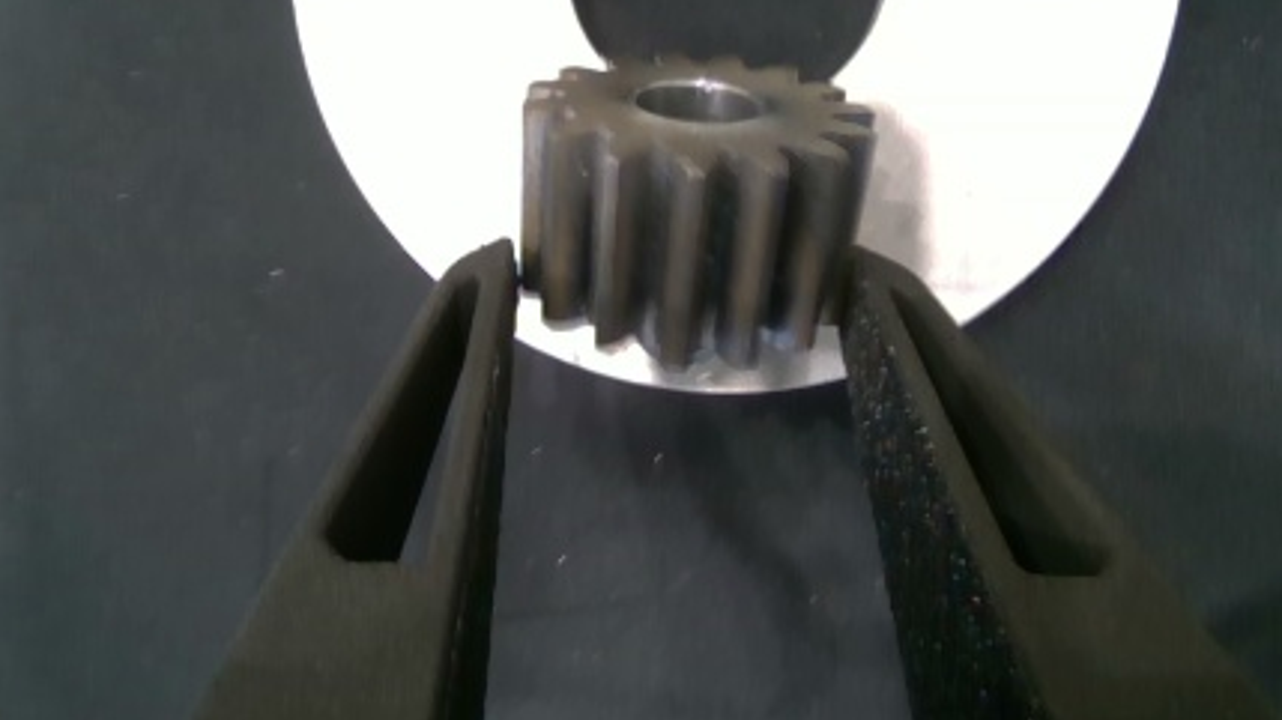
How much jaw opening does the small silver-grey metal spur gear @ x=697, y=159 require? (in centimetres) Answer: Around 4.1 cm
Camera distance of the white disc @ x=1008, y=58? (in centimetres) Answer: Around 14.9 cm
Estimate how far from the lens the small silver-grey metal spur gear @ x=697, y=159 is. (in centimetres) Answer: Around 10.8 cm
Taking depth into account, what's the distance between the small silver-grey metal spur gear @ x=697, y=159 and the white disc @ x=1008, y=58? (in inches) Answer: Around 2.8 in
